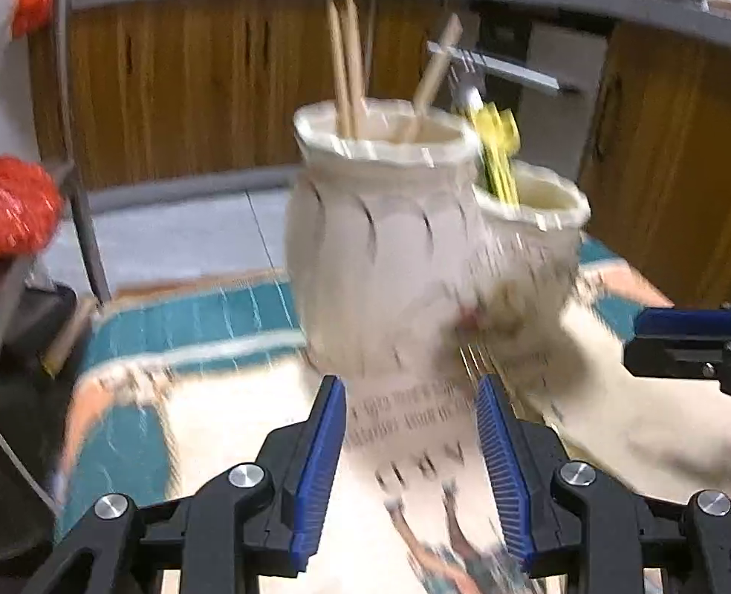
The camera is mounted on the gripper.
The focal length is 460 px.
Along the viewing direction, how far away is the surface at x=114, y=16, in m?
1.085
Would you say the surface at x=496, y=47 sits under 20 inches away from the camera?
nope
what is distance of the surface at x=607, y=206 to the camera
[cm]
66.8
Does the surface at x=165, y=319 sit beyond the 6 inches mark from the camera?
yep
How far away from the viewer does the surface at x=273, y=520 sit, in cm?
7.3
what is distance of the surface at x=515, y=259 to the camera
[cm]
22.1
